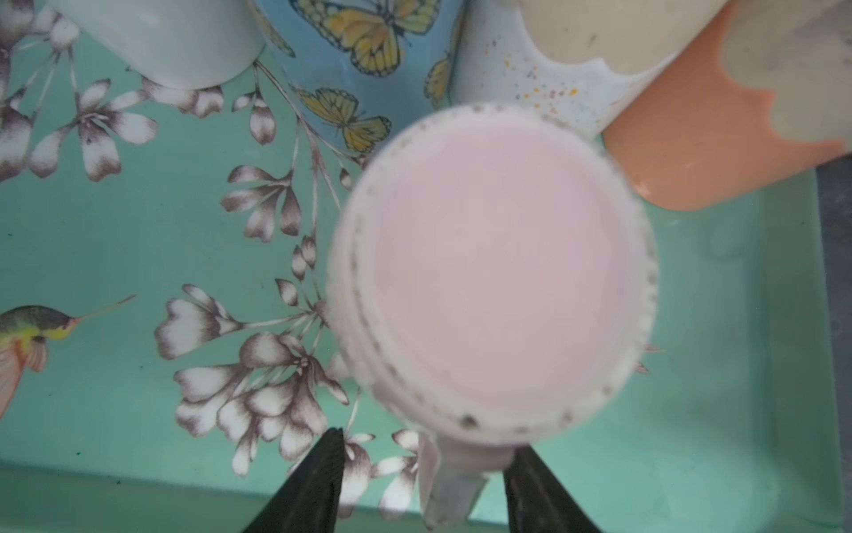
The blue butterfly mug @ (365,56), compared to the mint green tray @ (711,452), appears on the left side in the image.
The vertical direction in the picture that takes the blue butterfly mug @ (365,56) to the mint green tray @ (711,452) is down.
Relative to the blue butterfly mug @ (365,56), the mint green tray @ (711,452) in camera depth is farther.
